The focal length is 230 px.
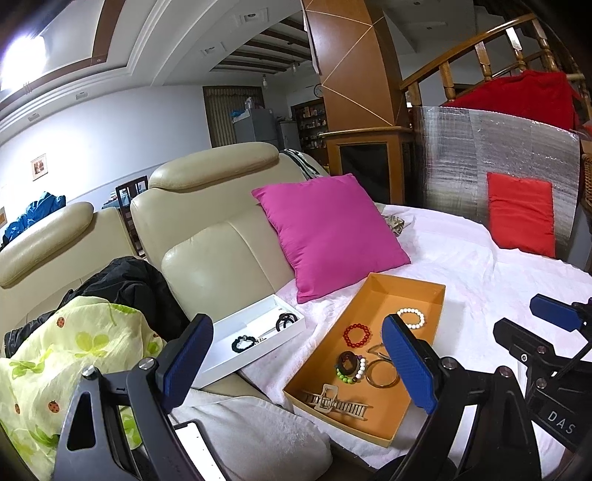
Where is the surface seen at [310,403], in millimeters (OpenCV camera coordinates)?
(27, 256, 328)

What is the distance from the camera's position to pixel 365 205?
27.38 inches

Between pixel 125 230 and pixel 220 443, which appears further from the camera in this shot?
pixel 125 230

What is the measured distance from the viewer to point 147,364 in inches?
2.77

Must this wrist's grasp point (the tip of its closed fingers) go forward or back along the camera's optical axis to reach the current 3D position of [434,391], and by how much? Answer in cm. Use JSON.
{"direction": "back", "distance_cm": 7.0}

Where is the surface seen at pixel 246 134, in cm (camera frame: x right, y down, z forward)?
(-96.0, -236.2, 400.8)

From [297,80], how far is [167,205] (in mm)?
5385

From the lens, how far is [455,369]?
0.211ft

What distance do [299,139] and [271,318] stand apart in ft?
16.60

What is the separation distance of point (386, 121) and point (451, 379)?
1123 millimetres

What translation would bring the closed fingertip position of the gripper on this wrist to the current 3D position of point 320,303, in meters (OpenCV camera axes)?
(0.067, 0.096, 0.453)

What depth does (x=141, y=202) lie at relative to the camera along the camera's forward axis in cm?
59.0

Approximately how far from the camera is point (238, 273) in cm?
59.8

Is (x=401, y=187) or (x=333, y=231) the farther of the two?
(x=401, y=187)

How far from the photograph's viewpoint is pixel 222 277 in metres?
0.58

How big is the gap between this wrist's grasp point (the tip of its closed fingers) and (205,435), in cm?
33.9

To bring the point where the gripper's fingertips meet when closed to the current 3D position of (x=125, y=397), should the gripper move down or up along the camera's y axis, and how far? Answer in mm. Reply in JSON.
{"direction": "down", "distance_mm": 21}

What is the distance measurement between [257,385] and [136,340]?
27.4 centimetres

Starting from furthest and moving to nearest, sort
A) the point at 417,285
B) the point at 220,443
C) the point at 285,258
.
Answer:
the point at 285,258
the point at 417,285
the point at 220,443

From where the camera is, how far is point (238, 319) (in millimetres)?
545

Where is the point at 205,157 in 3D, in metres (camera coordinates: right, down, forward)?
(-0.294, -0.317, 0.663)

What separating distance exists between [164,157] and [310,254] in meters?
3.91

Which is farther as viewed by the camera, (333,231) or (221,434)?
(333,231)

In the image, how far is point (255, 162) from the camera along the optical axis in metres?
0.79

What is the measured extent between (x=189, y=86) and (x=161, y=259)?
4425mm

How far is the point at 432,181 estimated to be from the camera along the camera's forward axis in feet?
3.40

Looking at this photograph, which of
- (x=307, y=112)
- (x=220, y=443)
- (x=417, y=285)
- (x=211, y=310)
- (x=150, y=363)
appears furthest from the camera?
(x=307, y=112)
